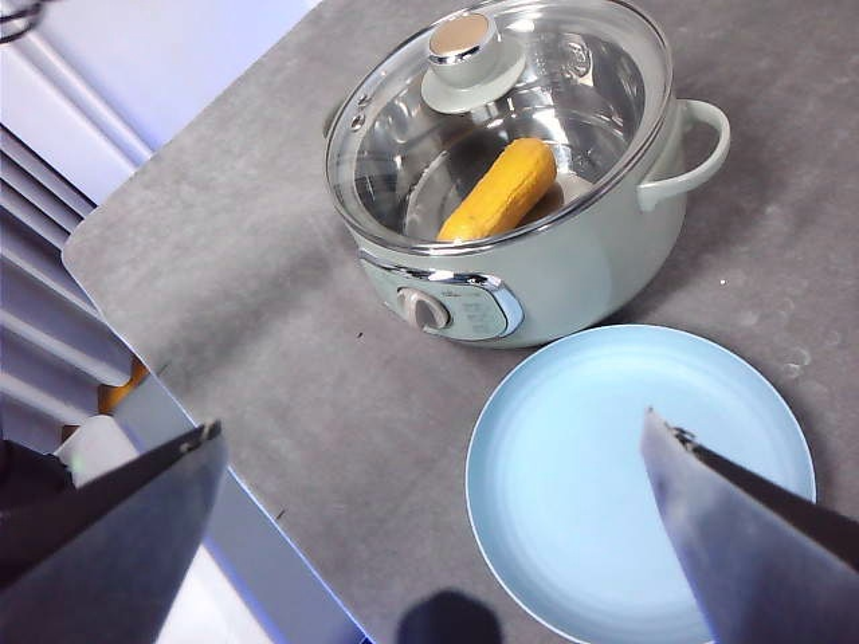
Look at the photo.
[request] After going 71 centimeters forward, am I still short of the lid @ (571, 74)? Answer yes or no.
[reply] no
[request] Work out how the tool tip must move in its own frame to touch the corn.
[reply] 5.9 centimeters to the right, 1.2 centimeters up and 33.1 centimeters forward
[request] Estimate the vertical offset, in the tool frame, from the end-effector axis to the lid @ (571, 74).
[reply] 8.0 centimeters up
[request] Is the plate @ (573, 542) right of the gripper or left of it?
[reply] right
